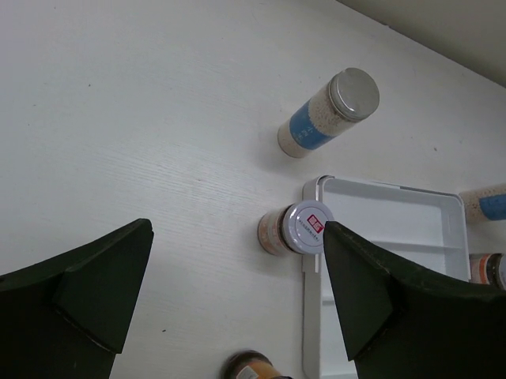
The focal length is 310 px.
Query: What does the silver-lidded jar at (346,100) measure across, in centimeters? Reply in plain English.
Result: The real-world width of the silver-lidded jar at (346,100) is close to 5.5 cm.
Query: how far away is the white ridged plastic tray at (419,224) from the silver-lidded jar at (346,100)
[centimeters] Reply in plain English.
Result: The direct distance between the silver-lidded jar at (346,100) and the white ridged plastic tray at (419,224) works out to 29.5 cm.
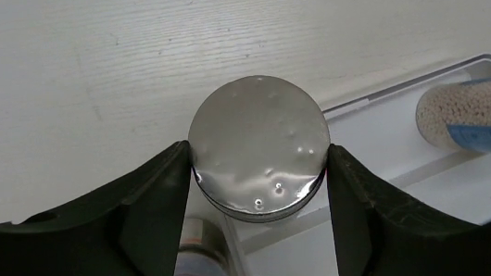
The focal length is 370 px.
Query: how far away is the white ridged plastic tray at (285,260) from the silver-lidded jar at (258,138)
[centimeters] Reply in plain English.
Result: The direct distance between the silver-lidded jar at (258,138) and the white ridged plastic tray at (285,260) works out to 20.9 cm.
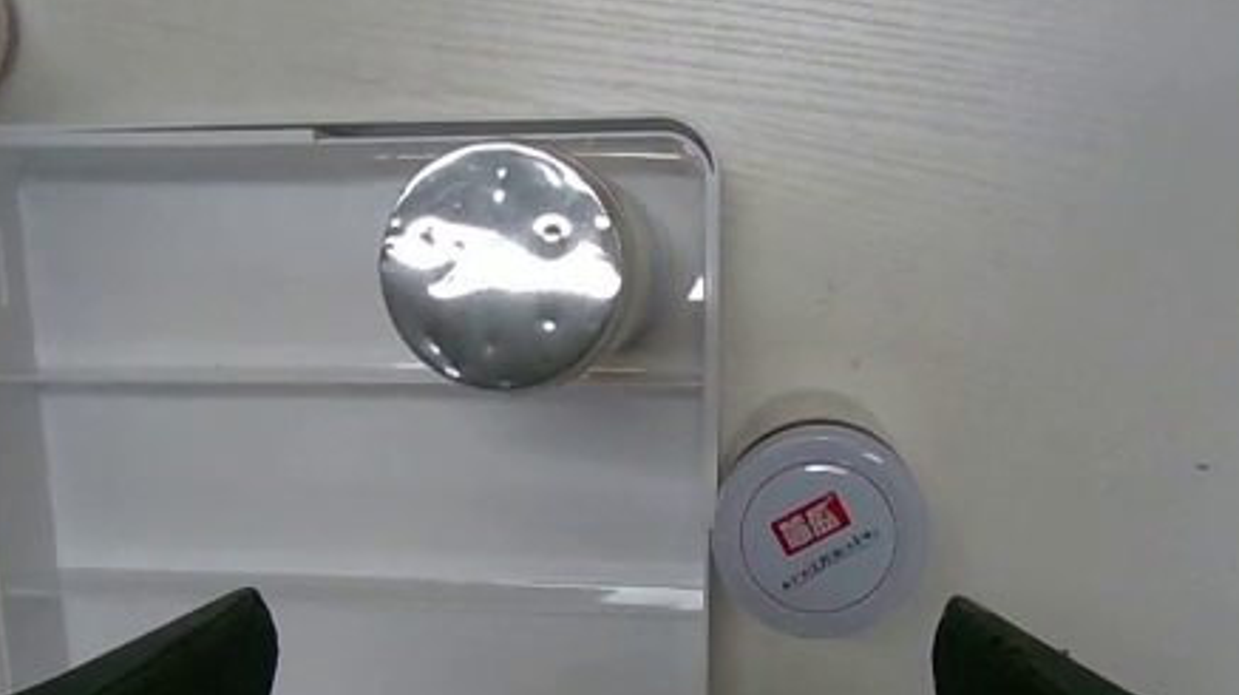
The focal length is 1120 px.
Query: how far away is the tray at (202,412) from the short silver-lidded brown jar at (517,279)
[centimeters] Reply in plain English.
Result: The direct distance between the short silver-lidded brown jar at (517,279) and the tray at (202,412) works out to 22.4 cm.
